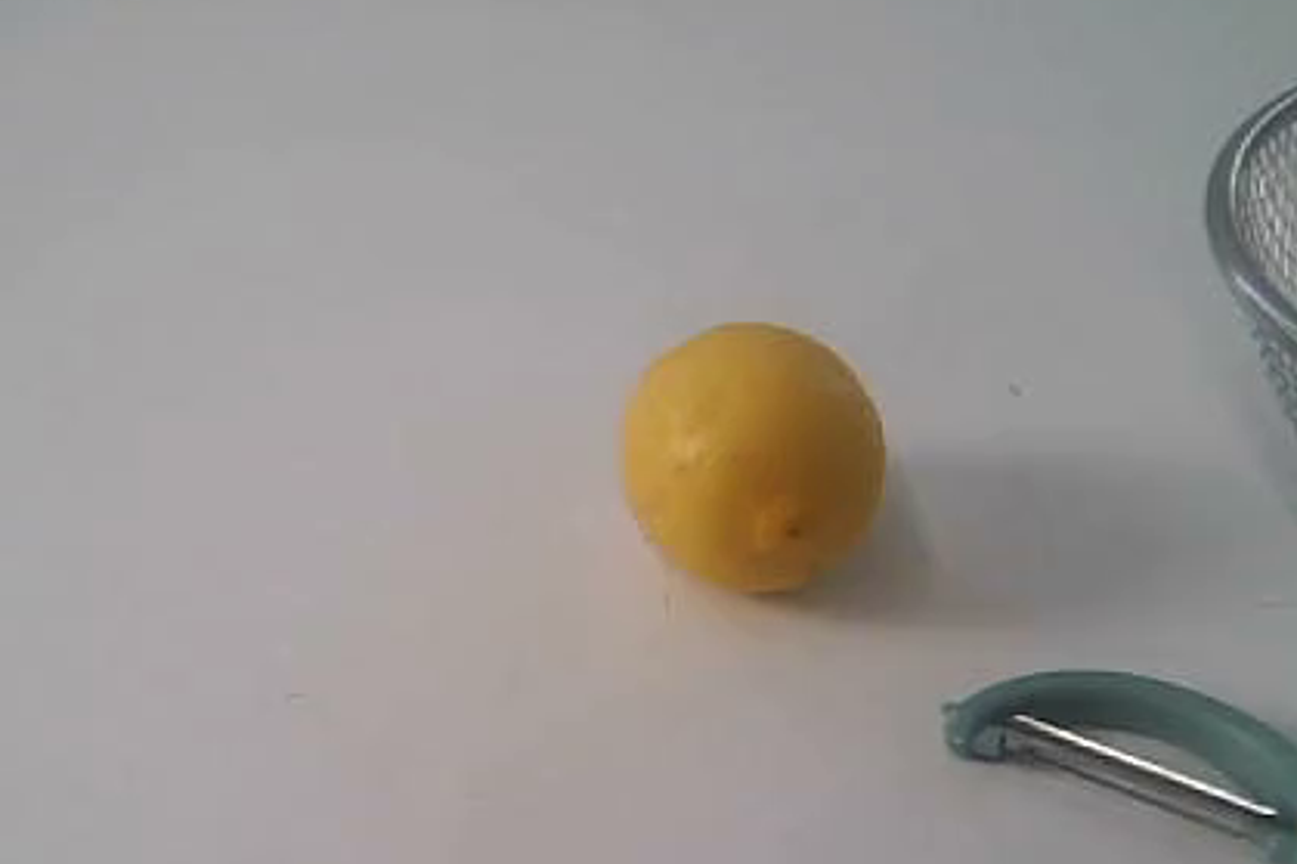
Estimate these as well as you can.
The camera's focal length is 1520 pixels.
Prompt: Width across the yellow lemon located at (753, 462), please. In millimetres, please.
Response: 52mm

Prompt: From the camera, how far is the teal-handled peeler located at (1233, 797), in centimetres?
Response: 27.1cm

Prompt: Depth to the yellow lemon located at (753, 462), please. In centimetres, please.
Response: 29.1cm

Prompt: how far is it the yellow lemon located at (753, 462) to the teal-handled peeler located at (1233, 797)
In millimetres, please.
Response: 103mm

